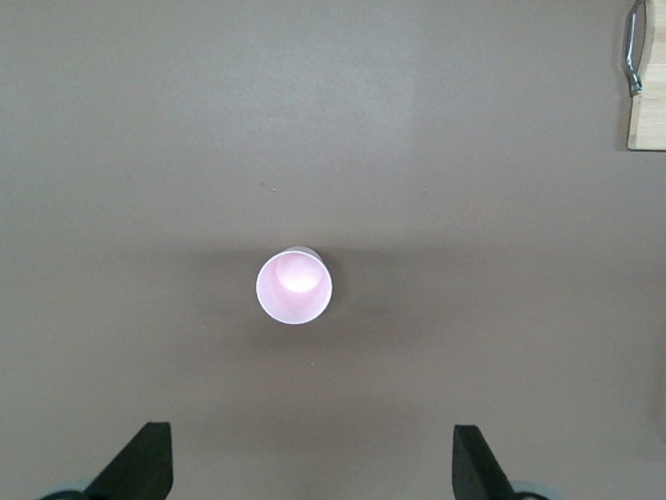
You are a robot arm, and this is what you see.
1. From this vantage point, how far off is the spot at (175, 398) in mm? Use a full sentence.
Along the camera's viewing axis, the spot at (175, 398) is 595 millimeters out.
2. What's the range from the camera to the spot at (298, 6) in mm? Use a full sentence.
From the lens, the spot at (298, 6) is about 513 millimeters away.
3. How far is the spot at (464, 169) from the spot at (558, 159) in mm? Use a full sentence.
The spot at (464, 169) and the spot at (558, 159) are 110 millimeters apart.
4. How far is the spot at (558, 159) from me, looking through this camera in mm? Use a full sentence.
The image puts the spot at (558, 159) at a depth of 545 millimeters.
